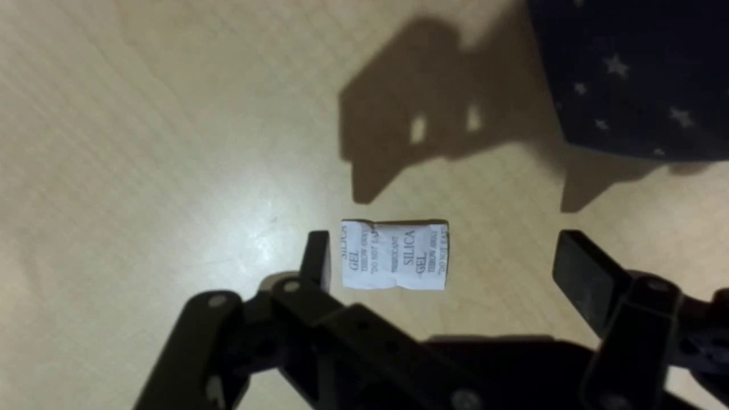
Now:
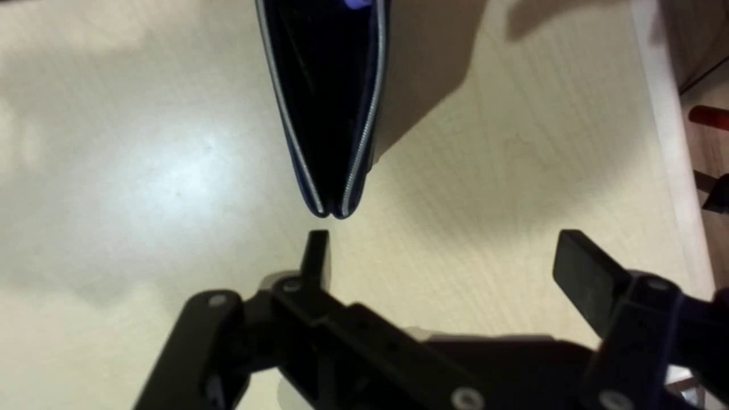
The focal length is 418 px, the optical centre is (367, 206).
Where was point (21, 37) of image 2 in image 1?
[20, 44]
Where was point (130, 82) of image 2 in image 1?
[211, 67]
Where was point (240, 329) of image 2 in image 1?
on the gripper
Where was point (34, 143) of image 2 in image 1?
[84, 226]
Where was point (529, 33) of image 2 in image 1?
out of view
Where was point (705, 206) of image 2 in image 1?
out of view
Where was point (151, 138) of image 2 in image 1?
[265, 160]
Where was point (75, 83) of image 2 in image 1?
[123, 101]
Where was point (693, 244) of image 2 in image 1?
out of view
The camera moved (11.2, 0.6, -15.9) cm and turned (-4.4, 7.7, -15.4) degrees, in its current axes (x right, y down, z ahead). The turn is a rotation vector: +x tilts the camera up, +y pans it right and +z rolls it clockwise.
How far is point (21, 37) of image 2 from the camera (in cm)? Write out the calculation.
In image 1: (20, 44)
Lens distortion: small
Corrected for the turn = (20, 44) rotated by (4.4, -7.7, 15.4) degrees = (-33, -130)
Parallax in y = -130 - 37 = -167 px
Pixels from centre = -130 - 206 = -336 px
Depth = (focal length * move down - pixels from centre * move ahead) / parallax = (418 * 0.6 - (-336) * (-15.9)) / (-167) = (250.8 - 5342.4) / (-167) = -5091.6 / (-167) = 30.5 cm
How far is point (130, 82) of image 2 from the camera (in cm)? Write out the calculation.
In image 1: (211, 67)
Lens distortion: small
Corrected for the turn = (211, 67) rotated by (4.4, -7.7, 15.4) degrees = (190, -27)
Parallax in y = -27 - 82 = -109 px
Pixels from centre = -27 - 206 = -233 px
Depth = (focal length * move down - pixels from centre * move ahead) / parallax = (418 * 0.6 - (-233) * (-15.9)) / (-109) = (250.8 - 3704.7) / (-109) = -3453.9 / (-109) = 31.7 cm
